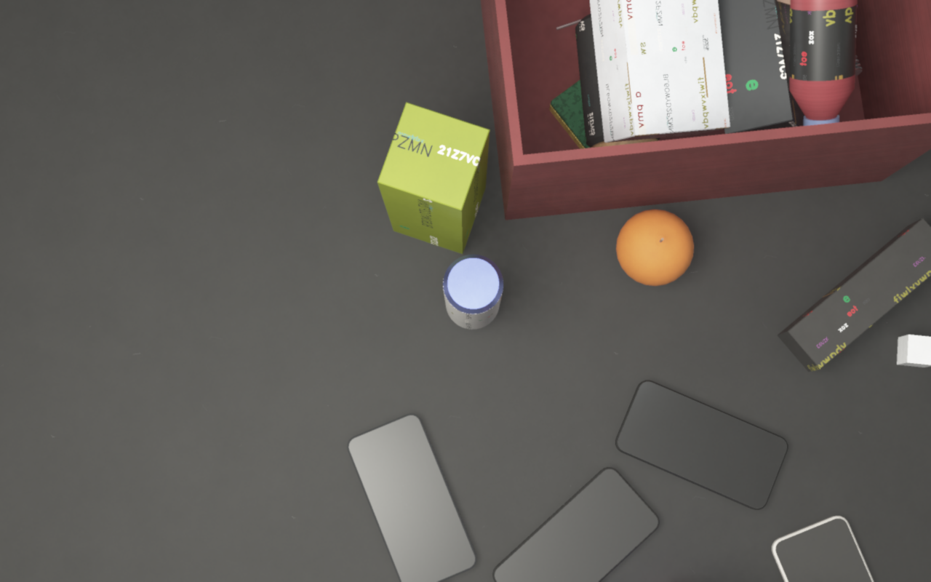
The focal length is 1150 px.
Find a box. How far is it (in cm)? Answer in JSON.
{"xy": [861, 297], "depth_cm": 110.1}
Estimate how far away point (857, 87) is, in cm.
116.8
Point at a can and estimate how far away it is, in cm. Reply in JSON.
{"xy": [473, 291], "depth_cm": 100.7}
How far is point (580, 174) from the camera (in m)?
0.989
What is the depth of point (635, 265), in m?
1.090
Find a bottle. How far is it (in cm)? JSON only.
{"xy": [822, 57], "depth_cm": 96.3}
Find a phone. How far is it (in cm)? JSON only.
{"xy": [583, 535], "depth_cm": 110.1}
